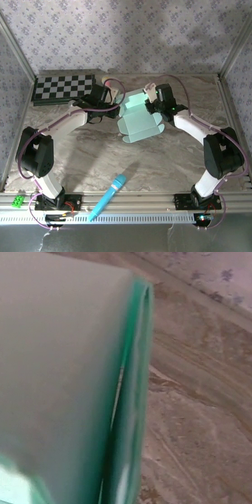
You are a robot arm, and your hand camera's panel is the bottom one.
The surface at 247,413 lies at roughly 32.6 centimeters from the camera.
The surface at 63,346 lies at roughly 7.6 centimeters from the camera.
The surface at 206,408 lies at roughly 31.6 centimeters from the camera.
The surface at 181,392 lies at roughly 31.7 centimeters from the camera.
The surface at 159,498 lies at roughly 25.9 centimeters from the camera.
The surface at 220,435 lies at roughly 30.5 centimeters from the camera.
